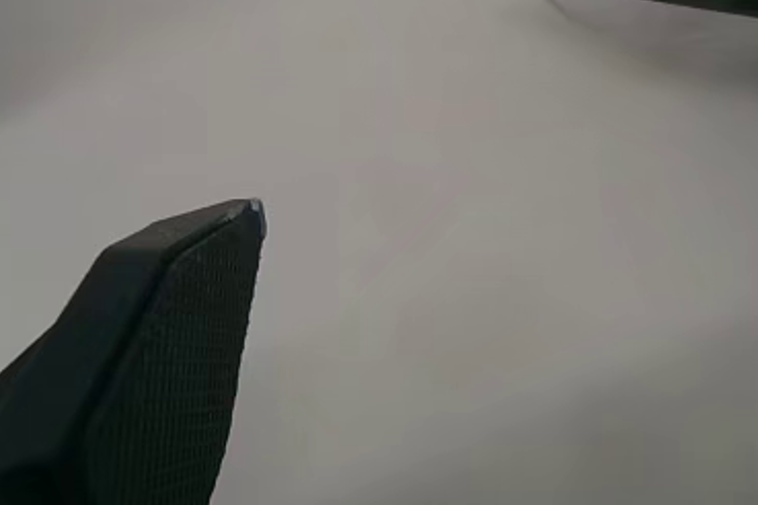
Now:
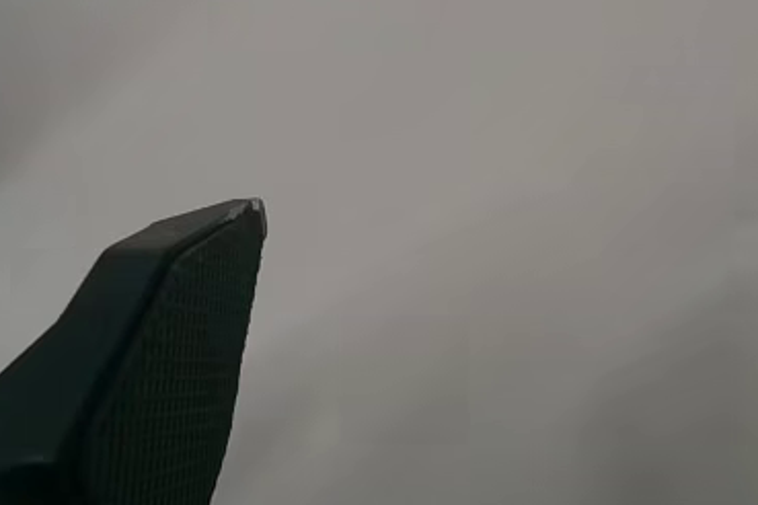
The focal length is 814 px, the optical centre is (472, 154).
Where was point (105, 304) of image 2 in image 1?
on the gripper
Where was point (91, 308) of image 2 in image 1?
on the gripper
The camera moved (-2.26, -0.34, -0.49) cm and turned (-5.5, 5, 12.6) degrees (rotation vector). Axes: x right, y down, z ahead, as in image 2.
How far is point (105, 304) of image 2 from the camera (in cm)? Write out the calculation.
Same point in image 1: it moves with the camera, so can't triangulate
Depth ≈ 6.9 cm
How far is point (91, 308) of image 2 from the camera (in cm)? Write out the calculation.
Same point in image 1: it moves with the camera, so can't triangulate
Depth ≈ 6.9 cm
